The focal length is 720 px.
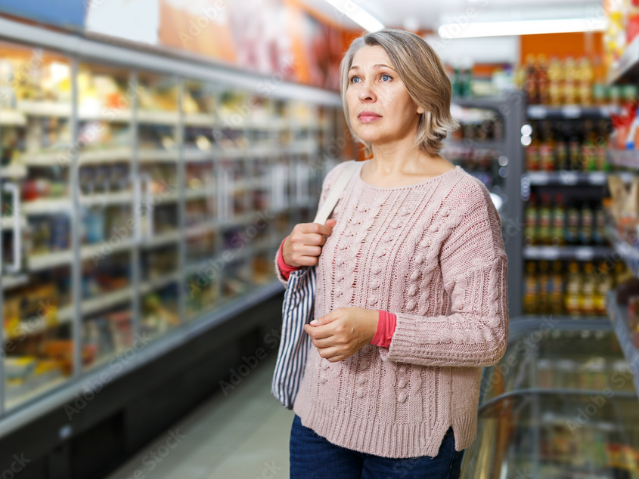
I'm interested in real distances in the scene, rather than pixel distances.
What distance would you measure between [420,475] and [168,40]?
3.54 metres

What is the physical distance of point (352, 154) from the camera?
32.1 feet

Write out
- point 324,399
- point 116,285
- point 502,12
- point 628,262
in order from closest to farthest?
1. point 324,399
2. point 628,262
3. point 116,285
4. point 502,12

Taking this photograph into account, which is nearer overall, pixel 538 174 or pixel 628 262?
pixel 628 262

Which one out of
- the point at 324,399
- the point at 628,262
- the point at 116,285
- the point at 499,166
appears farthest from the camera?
the point at 499,166

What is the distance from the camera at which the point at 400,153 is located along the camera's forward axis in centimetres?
142

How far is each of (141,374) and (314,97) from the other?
15.0 feet

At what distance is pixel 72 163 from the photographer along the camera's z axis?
3.59 m

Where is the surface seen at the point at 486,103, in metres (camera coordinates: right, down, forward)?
(1.10, -0.90, 4.74)

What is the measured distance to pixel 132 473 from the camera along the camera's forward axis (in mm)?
3404

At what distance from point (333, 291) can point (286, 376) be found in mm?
233

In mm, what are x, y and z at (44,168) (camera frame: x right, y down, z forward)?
(-1367, -355, 3520)

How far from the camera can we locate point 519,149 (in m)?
5.01

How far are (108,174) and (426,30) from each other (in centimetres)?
676

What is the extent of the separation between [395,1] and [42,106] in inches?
214

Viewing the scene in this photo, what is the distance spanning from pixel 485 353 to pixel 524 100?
4.00 meters

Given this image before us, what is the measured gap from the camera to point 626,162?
11.3 ft

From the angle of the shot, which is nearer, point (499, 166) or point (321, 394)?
point (321, 394)

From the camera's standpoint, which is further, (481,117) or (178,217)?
(481,117)

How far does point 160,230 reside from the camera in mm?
4621

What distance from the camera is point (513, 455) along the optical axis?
10.5 ft

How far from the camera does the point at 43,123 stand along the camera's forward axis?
11.5 feet

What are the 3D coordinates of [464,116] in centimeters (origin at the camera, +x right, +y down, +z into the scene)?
(127, -107, 628)
